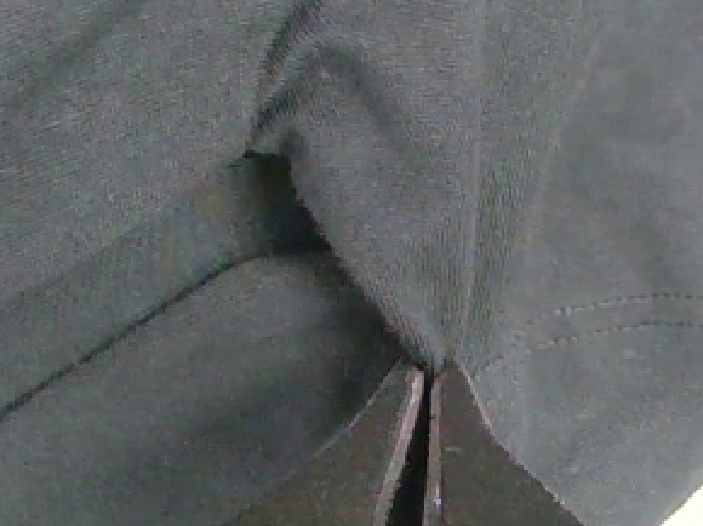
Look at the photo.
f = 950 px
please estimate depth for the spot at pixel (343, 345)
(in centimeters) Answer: 15.6 centimeters
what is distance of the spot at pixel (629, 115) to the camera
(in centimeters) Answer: 15.7 centimeters
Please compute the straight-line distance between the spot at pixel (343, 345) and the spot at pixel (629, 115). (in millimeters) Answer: 62 millimeters
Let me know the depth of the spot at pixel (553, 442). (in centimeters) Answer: 18.0 centimeters
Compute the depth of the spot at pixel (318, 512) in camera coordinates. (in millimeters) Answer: 87 millimeters
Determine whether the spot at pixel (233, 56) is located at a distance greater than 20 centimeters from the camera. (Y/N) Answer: N
